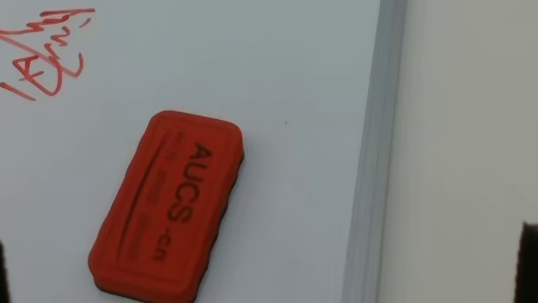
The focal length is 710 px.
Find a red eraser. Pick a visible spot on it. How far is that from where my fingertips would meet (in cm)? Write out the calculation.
Where the fingertips would meet: at (264, 270), depth ~ 12.0 cm
Red eraser: at (169, 207), depth ~ 38.9 cm
Ahead = object depth - fingertip depth = 38.9 - 12.0 = 26.9 cm
Right of the fingertips ~ -4.1 cm
Down from the fingertips ~ 3.5 cm
Distance = sqrt(ahead**2 + right**2 + down**2) = sqrt(26.9**2 + (-4.1)**2 + 3.5**2) = 27.4 cm
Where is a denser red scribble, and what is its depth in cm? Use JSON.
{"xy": [38, 76], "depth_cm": 48.3}
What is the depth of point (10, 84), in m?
0.480
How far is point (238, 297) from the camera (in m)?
0.377
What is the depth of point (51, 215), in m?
0.414
